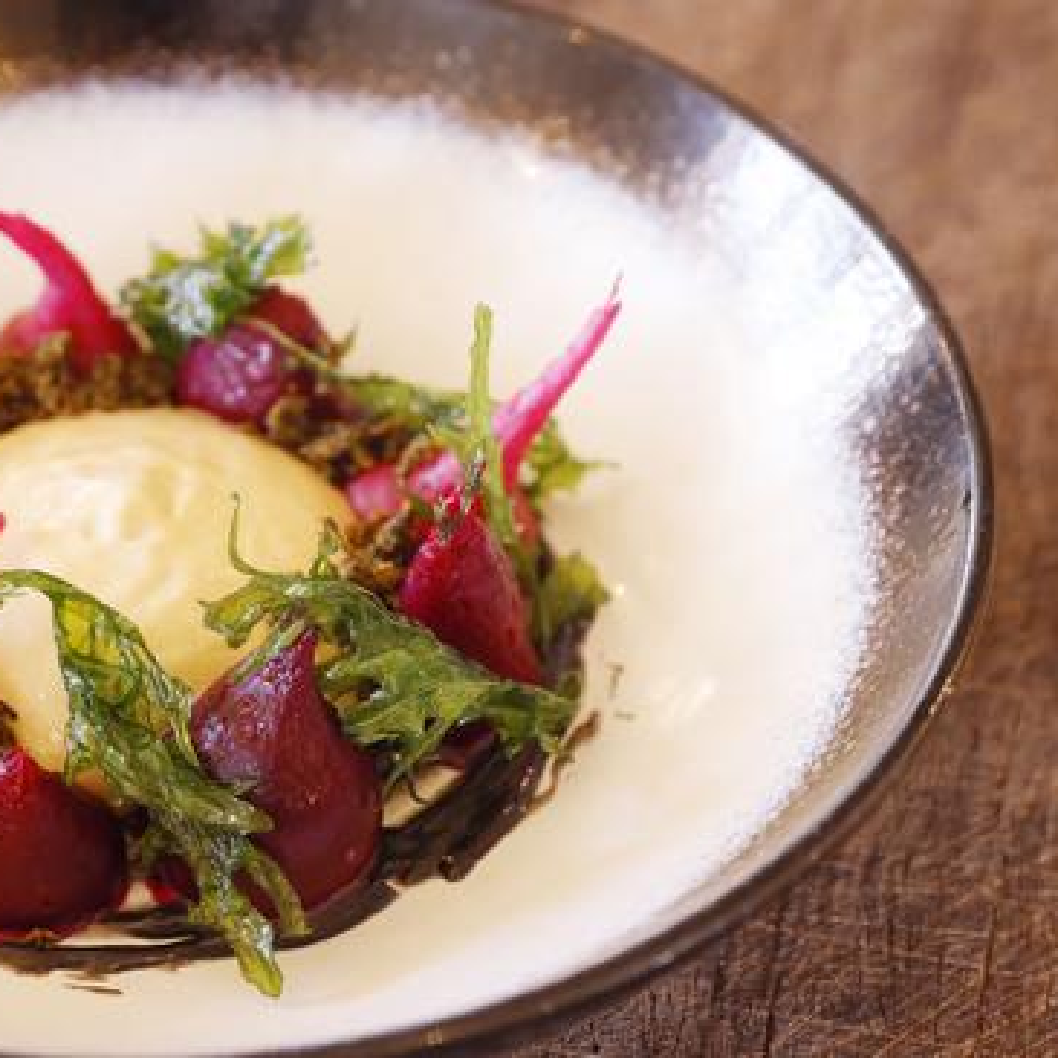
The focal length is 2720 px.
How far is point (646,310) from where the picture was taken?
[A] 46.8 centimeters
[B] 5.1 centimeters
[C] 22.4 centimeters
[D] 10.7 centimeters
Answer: A
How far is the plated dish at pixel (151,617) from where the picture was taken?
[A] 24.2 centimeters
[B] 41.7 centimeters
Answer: B
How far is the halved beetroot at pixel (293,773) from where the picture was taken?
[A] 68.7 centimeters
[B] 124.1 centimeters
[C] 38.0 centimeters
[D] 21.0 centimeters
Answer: C
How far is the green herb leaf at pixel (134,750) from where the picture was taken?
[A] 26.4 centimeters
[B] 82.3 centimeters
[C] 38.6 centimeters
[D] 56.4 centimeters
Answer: C
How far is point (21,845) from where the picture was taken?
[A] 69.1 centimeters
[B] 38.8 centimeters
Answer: B
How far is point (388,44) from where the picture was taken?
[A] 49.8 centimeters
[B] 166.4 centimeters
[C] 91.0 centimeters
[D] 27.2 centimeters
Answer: A
